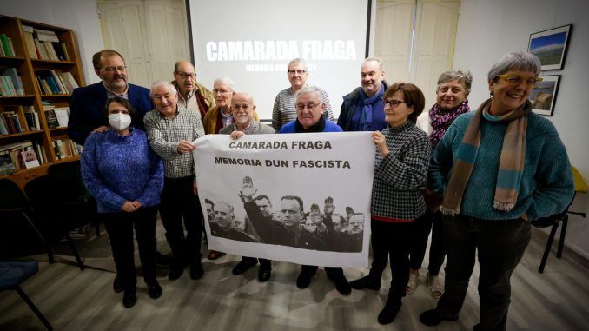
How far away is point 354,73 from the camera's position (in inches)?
173

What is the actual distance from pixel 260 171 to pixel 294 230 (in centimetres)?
47

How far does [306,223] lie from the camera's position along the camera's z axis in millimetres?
1781

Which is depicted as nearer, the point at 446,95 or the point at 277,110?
the point at 446,95

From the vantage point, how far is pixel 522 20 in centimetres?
338

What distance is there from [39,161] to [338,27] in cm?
480

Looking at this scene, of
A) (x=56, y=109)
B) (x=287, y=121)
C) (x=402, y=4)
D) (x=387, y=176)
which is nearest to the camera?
(x=387, y=176)

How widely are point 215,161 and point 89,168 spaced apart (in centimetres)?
90

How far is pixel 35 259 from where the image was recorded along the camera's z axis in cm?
278

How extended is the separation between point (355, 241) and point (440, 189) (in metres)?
0.62

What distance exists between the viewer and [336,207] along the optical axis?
1.69 m

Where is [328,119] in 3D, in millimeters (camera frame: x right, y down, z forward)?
(375, -503, 2867)

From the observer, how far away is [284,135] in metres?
1.67

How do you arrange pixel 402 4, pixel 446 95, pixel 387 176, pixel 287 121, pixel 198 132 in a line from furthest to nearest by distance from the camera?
pixel 402 4 > pixel 287 121 > pixel 198 132 > pixel 446 95 > pixel 387 176

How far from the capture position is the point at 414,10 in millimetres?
4648

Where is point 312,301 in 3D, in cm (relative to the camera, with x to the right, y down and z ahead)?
(14, 109, 211)

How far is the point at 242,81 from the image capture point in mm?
4445

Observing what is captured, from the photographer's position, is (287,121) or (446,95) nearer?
(446,95)

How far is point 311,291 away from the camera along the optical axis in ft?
7.30

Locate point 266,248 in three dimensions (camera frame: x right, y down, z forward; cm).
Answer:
(-21, 60, 192)

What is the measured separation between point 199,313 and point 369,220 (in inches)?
58.9

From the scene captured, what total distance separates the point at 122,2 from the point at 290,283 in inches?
211
